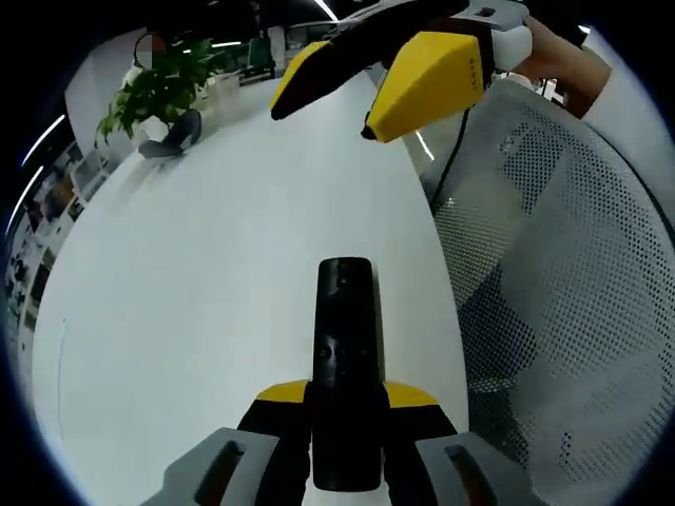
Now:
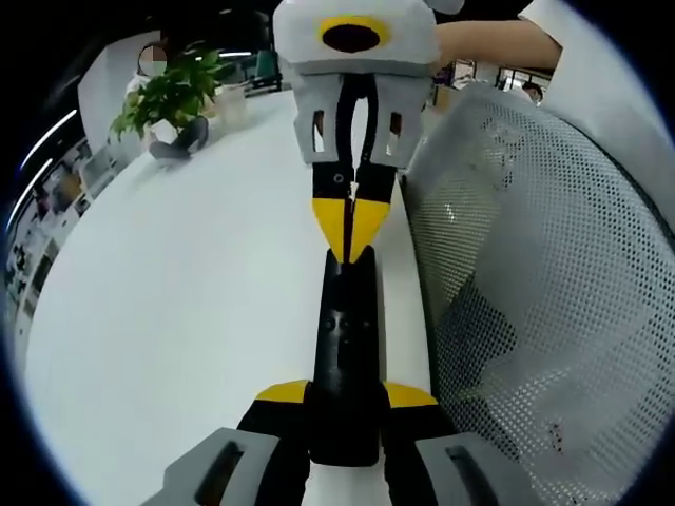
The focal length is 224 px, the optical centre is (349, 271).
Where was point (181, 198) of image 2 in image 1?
[179, 199]
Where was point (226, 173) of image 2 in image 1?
[224, 169]
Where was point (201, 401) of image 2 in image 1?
hidden
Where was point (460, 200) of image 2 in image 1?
[484, 201]
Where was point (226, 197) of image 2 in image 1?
[227, 196]
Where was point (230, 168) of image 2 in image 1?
[228, 163]
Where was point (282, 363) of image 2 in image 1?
hidden
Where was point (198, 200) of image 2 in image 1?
[197, 200]
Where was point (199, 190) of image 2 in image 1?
[197, 188]
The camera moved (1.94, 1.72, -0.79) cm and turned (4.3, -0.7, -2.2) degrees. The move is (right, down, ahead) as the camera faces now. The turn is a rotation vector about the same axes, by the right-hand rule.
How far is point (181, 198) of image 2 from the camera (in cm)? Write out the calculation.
Match in image 1: (179, 199)
Lens distortion: too large to triangulate
Estimated depth ≈ 27.1 cm
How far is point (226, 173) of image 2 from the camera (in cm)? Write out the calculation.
Match in image 1: (224, 169)
Lens distortion: too large to triangulate
Estimated depth ≈ 30.6 cm
